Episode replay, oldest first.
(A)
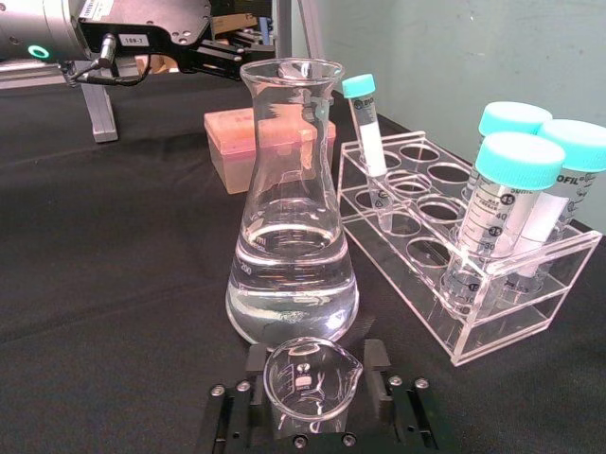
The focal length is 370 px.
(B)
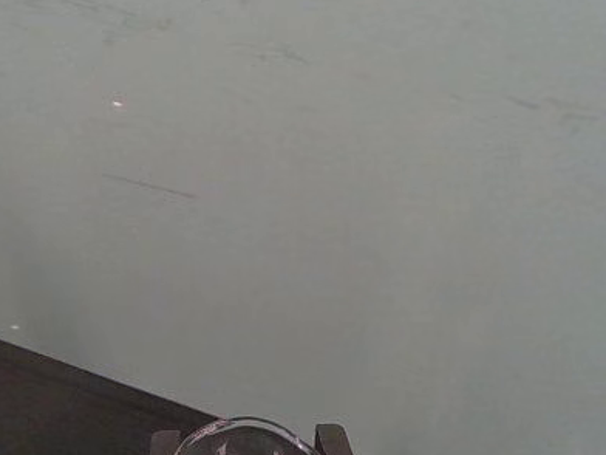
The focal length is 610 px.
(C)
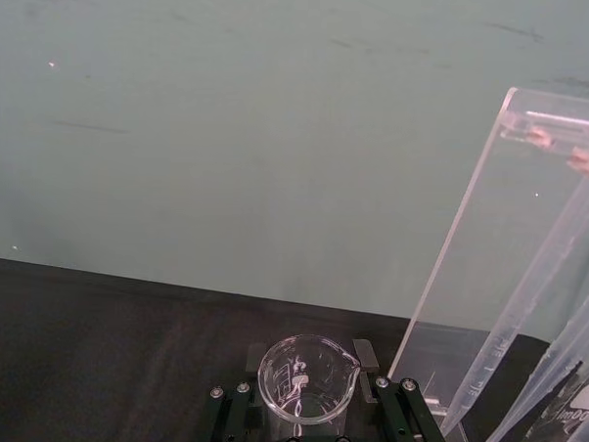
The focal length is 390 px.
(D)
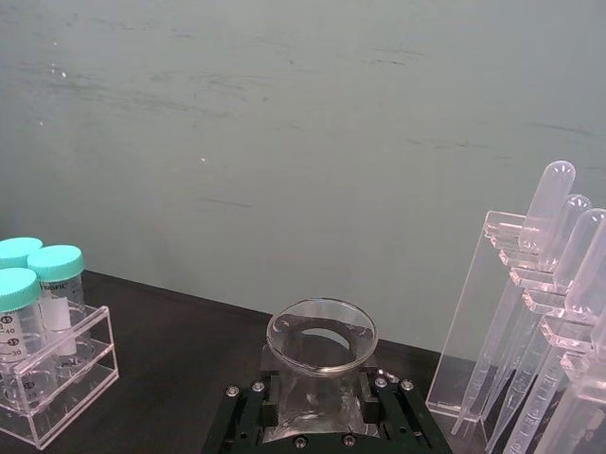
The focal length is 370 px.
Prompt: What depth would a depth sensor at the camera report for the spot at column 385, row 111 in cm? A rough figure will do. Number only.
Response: 64

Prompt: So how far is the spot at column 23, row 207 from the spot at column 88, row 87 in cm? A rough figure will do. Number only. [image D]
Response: 41

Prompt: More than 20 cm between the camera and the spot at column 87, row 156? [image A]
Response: yep

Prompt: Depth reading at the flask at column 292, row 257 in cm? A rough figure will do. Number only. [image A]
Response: 19

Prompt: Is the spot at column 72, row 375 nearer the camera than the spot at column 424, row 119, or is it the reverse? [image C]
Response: spot at column 72, row 375

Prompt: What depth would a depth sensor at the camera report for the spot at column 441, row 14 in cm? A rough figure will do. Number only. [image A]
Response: 83

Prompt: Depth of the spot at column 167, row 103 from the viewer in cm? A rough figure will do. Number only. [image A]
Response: 57

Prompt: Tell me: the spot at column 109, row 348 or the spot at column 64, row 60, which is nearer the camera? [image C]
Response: spot at column 109, row 348

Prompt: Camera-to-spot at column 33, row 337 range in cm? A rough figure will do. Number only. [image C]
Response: 24

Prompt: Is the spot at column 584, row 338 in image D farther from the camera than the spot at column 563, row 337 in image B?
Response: nope

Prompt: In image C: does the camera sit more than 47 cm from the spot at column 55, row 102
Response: yep

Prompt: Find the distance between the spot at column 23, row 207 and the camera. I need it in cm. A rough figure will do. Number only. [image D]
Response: 95

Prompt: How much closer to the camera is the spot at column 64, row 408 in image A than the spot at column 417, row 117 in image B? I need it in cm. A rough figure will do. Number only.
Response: 42

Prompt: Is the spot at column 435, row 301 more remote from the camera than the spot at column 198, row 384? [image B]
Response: nope

